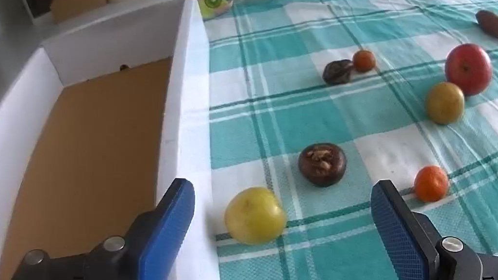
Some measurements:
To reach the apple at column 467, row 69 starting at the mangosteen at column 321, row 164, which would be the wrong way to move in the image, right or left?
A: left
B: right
A: left
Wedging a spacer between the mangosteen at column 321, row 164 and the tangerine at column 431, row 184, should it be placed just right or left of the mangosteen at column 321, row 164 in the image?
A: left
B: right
B: right
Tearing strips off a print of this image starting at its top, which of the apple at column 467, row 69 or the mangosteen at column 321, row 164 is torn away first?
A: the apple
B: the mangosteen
A: the apple
